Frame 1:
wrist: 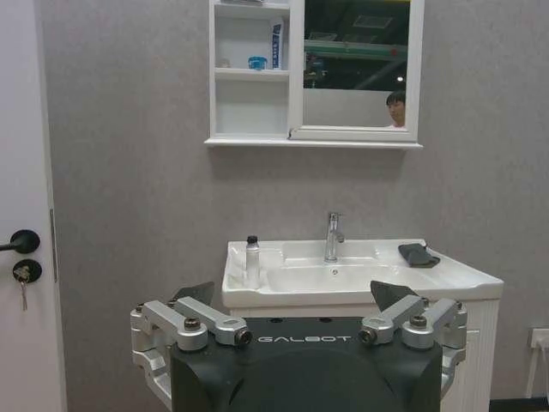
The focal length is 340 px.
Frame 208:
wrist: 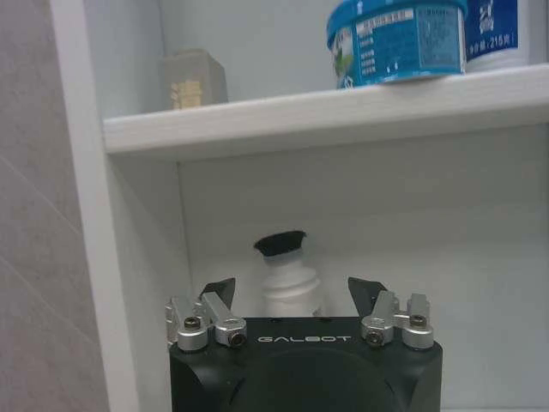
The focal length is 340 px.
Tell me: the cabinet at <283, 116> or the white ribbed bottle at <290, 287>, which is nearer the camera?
The cabinet.

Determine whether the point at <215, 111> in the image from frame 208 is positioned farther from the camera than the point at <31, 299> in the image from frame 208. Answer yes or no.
No.

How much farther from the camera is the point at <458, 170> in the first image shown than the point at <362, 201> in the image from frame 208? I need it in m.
1.12 m.

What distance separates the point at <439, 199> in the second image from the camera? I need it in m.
0.24 m.

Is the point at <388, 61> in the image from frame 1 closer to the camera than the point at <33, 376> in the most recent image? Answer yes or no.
No.

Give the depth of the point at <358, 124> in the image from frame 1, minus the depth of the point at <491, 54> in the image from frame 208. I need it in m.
1.03 m.

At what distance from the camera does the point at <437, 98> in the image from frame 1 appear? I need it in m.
1.31 m.

